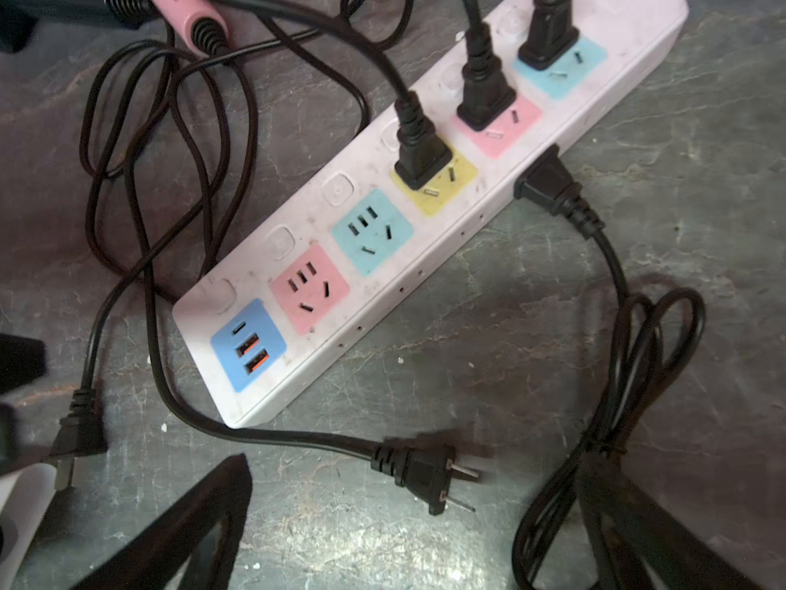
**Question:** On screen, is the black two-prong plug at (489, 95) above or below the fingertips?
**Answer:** Above.

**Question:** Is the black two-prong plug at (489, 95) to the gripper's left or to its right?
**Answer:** Right.

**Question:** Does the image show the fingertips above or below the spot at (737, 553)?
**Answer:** Above.

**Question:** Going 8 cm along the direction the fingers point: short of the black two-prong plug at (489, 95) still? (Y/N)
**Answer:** Y.

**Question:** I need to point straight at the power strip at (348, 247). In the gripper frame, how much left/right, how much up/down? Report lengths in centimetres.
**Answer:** 3.5 cm left, 3.0 cm up.

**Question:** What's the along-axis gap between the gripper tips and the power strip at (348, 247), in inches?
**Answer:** ~3.9 in.

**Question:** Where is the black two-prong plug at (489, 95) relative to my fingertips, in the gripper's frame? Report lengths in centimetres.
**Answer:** 3.5 cm right, 9.5 cm up, 11.7 cm forward.

